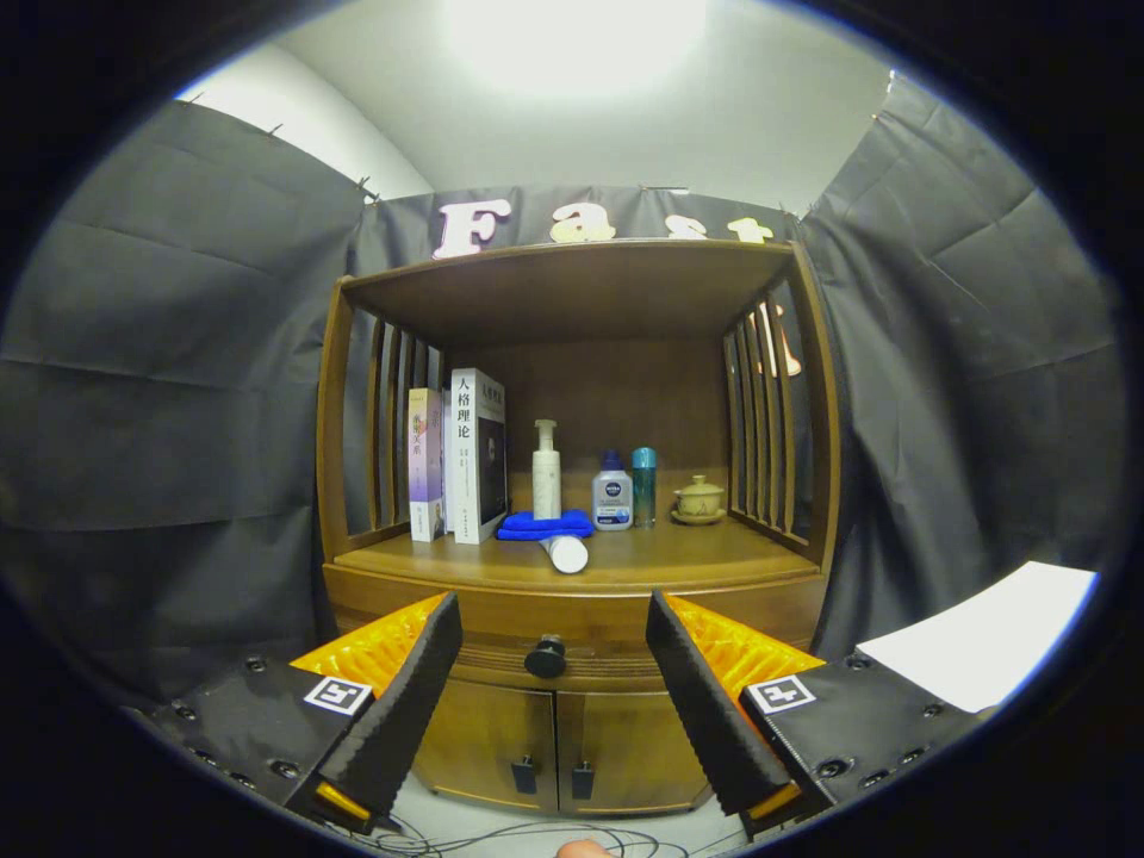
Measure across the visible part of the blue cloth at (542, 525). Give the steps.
Physical span ≈ 12.8 cm
Edge pixels: (500, 527), (591, 523)
Span in the image = √((591 − 500)² + (527 − 523)²) = 91 px
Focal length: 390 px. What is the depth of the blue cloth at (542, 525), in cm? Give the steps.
Depth = focal length × physical span ÷ span in the image = 390 × 12.8 ÷ 91 = 54.9 cm
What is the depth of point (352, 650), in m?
0.091
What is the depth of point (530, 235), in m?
1.308
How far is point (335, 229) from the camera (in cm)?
106.0
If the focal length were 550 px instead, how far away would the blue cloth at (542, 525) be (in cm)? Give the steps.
Depth = focal length × physical span ÷ span in the image = 550 × 12.8 ÷ 91 = 77.4 cm
